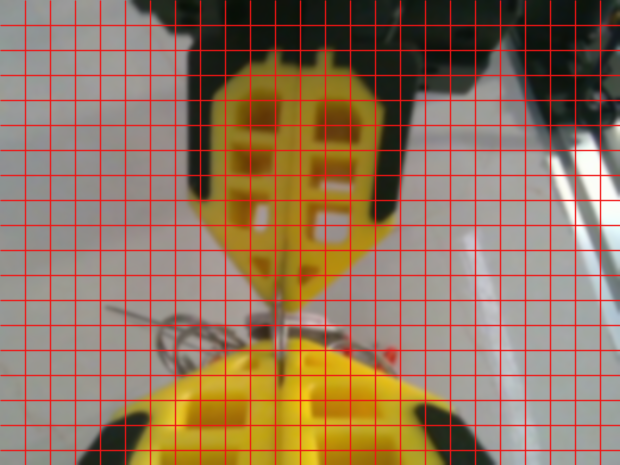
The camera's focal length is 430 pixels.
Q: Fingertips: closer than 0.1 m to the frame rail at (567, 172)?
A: nope
